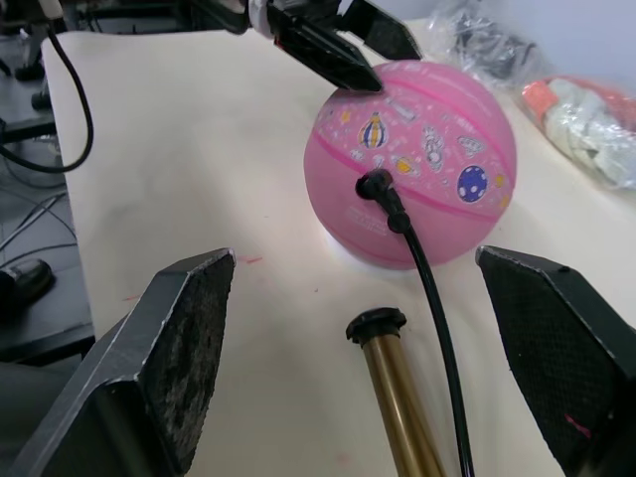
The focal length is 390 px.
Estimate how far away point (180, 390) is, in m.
0.065
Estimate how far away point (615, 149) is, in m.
0.489
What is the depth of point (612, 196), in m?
0.506
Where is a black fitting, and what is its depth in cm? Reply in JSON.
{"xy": [379, 322], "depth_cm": 28.9}
